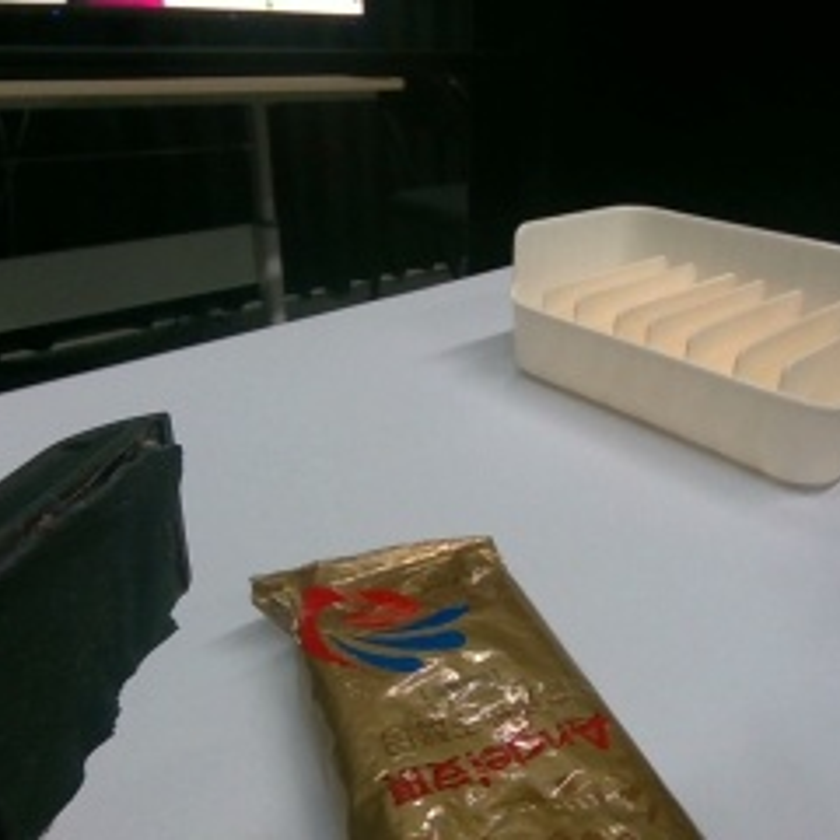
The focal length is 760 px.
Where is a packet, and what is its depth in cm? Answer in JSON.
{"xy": [477, 698], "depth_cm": 22.3}
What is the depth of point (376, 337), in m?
0.55
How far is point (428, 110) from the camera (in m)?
2.56
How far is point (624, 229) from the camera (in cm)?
53.4
